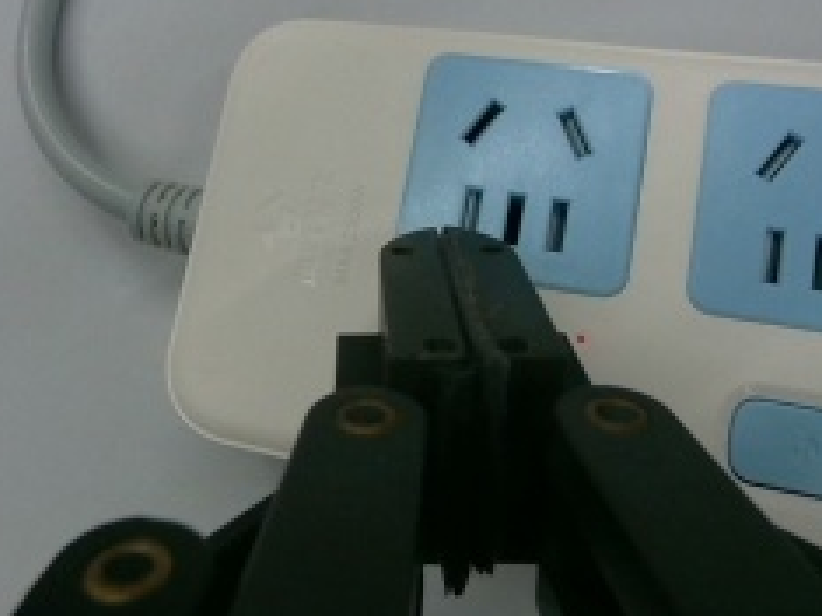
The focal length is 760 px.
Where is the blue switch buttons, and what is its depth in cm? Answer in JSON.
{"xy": [806, 449], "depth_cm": 10.0}
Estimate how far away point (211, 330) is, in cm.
12.2
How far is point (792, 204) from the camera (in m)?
0.11
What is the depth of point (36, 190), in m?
0.17
